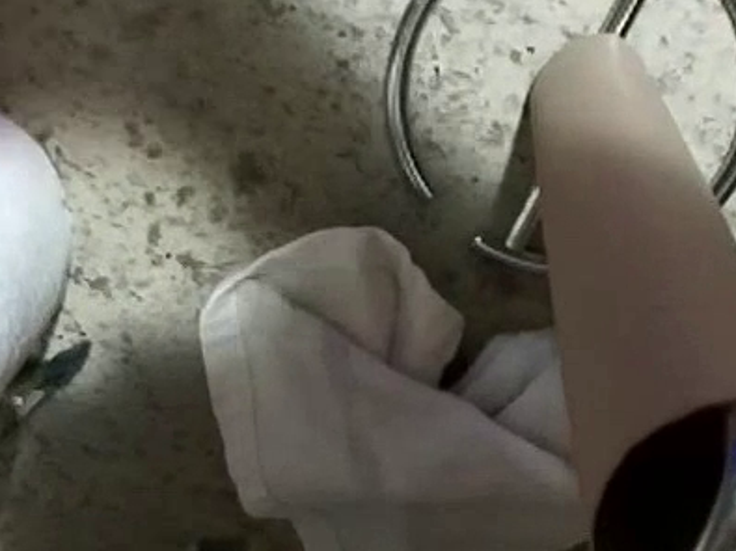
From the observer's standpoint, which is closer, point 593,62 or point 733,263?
point 733,263

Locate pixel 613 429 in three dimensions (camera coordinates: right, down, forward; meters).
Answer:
(0.042, 0.026, 0.231)

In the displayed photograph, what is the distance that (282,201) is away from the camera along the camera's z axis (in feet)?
1.685

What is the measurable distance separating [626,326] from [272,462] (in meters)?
0.279

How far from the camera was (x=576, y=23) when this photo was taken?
48.4 cm

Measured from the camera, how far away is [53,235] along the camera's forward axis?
49.9 centimetres

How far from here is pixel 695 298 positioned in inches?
10.10

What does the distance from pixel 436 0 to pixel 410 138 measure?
1.97 inches

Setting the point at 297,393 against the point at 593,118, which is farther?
the point at 297,393

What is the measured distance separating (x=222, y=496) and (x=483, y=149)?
180mm

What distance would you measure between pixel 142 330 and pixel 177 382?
0.025 metres

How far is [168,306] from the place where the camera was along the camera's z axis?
0.532 m

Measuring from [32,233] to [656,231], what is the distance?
25.8 centimetres

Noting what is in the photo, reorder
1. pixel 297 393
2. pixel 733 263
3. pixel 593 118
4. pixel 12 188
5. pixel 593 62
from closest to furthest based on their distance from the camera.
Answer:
1. pixel 733 263
2. pixel 593 118
3. pixel 593 62
4. pixel 12 188
5. pixel 297 393

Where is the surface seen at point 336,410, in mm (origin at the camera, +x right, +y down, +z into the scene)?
(-12, 50, 505)

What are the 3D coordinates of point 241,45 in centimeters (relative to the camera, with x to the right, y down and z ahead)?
(-4.5, -8.0, 49.4)

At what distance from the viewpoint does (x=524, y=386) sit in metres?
0.497

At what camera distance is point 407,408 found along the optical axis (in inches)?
19.52

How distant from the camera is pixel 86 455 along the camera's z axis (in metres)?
0.557

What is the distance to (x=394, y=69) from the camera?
1.605 feet

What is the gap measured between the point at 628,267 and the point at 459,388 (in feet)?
0.778

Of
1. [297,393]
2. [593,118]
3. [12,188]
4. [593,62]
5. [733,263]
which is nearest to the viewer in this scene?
[733,263]

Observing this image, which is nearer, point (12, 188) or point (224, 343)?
point (12, 188)
